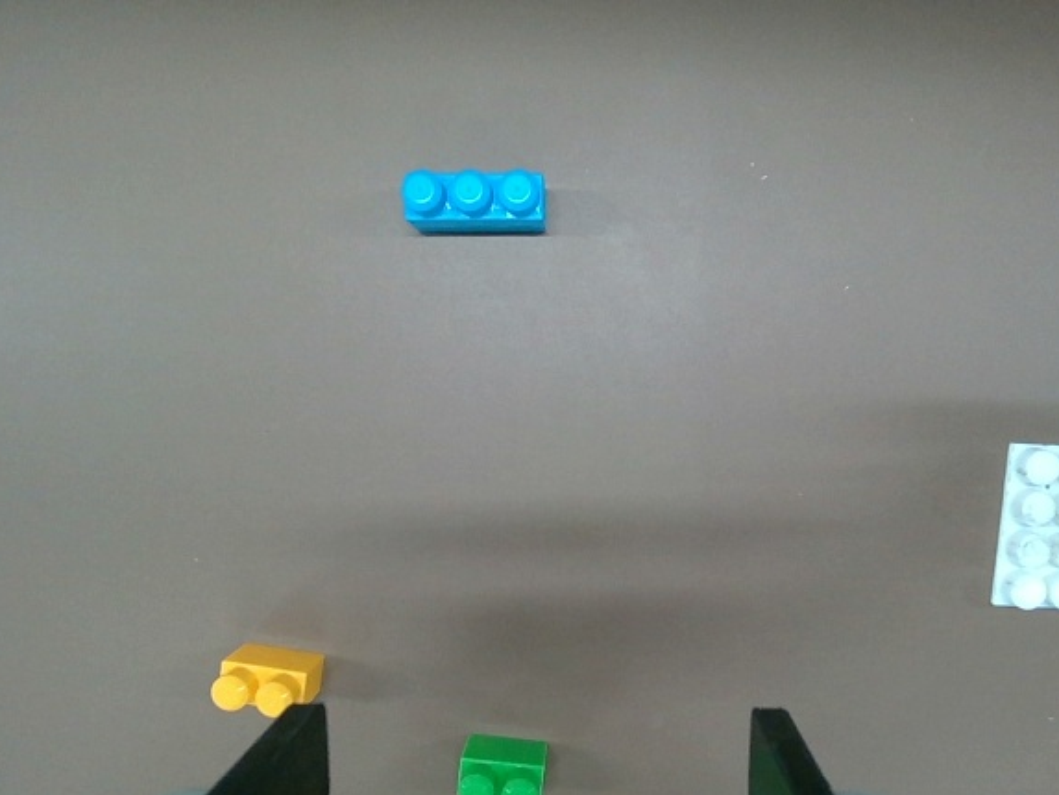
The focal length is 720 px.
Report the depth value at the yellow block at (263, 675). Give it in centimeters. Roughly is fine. 52
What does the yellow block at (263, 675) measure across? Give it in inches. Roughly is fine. 3
